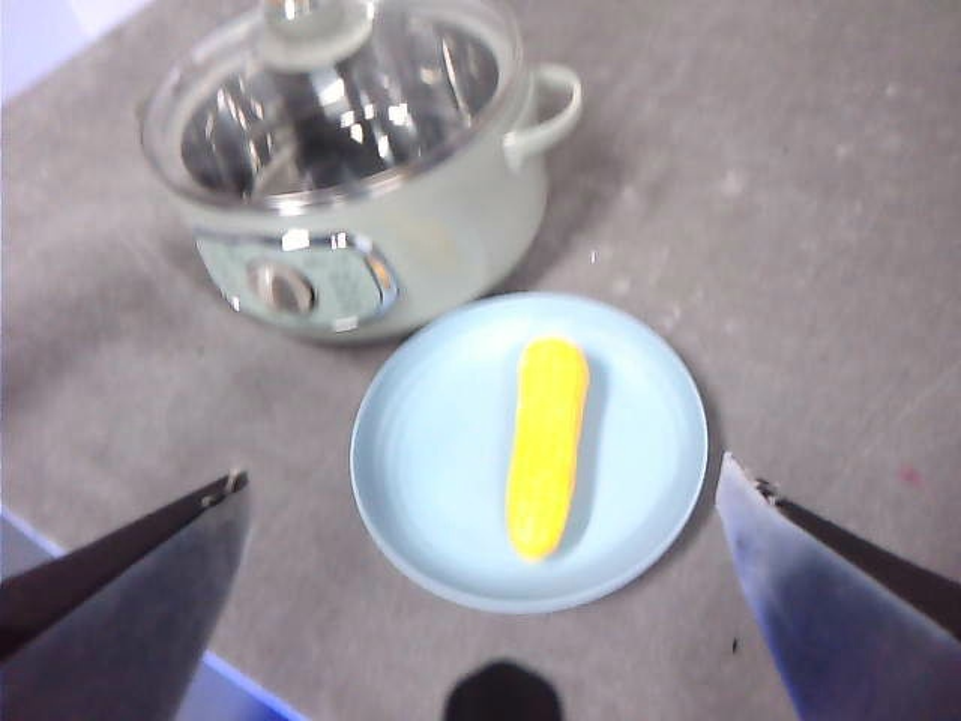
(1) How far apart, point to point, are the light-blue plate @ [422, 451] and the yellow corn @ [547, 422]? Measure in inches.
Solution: I get 3.3 inches.
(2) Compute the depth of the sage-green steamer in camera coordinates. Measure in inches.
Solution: About 15.0 inches.
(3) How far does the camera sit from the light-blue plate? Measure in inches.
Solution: Estimated at 15.9 inches.
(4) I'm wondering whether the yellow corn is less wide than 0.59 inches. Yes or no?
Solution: No.
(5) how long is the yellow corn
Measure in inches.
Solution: 5.1 inches.
